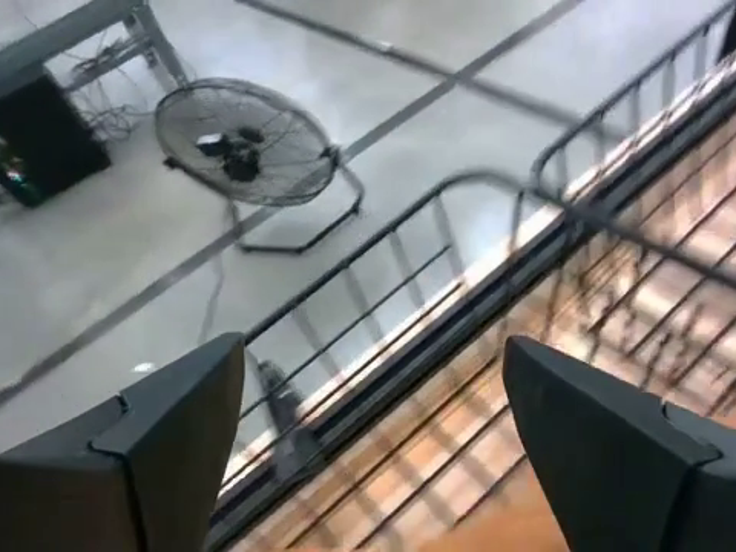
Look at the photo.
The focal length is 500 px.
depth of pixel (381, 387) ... 29.7 centimetres
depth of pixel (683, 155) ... 37.2 centimetres
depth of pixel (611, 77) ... 187.6 centimetres
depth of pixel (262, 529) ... 26.8 centimetres
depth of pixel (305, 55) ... 255.1 centimetres
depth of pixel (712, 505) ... 5.7 centimetres
